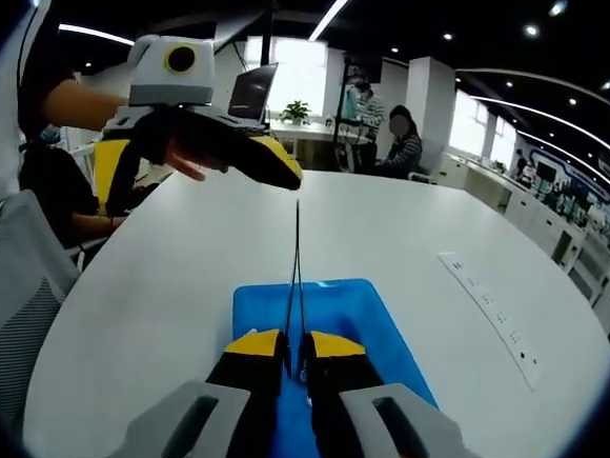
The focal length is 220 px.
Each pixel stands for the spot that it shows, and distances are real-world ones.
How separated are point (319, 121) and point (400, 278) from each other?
4.291 meters

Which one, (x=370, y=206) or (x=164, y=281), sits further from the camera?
(x=370, y=206)

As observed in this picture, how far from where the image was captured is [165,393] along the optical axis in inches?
4.55

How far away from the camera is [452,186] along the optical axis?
2564 millimetres

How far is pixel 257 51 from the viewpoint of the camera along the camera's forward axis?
318.4cm

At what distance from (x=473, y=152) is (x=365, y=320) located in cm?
577.9

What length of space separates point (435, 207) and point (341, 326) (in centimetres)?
50.3

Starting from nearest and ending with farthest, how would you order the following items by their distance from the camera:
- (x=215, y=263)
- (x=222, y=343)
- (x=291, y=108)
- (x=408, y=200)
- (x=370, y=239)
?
(x=222, y=343)
(x=215, y=263)
(x=370, y=239)
(x=408, y=200)
(x=291, y=108)

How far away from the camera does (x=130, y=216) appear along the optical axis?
1.113 ft

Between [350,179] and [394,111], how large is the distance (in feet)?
5.203

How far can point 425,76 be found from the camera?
9.561ft

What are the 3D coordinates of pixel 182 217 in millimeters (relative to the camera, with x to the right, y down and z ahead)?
(-220, -22, 357)

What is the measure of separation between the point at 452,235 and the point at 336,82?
434.2 centimetres

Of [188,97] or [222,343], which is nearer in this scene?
[188,97]

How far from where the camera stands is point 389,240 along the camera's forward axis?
0.367 meters

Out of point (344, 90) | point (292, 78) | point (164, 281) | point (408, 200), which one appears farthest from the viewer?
point (292, 78)

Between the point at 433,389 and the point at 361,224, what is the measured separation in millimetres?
309

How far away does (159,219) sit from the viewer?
0.341 m

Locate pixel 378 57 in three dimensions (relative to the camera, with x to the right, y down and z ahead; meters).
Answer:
(0.573, -1.315, 1.261)

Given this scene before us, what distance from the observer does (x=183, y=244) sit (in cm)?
29.1

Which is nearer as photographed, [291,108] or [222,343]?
[222,343]

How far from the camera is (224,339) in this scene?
0.178m

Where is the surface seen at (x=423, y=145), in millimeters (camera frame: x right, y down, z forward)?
(1145, -801, 1820)
